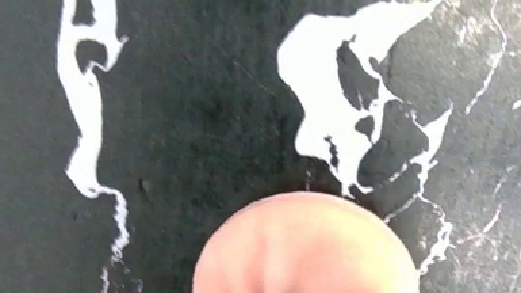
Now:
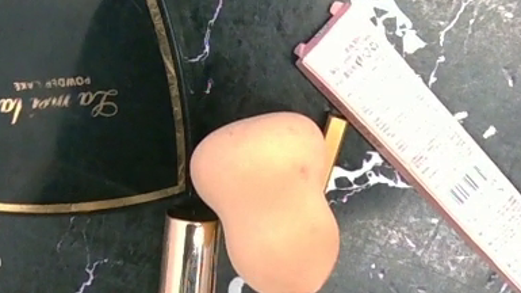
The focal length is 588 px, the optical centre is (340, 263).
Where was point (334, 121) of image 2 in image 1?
out of view
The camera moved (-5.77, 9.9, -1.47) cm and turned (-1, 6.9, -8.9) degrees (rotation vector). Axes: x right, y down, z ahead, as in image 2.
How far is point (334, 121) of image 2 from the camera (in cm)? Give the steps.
In image 1: out of view, so can't triangulate
Depth ≈ 17.7 cm
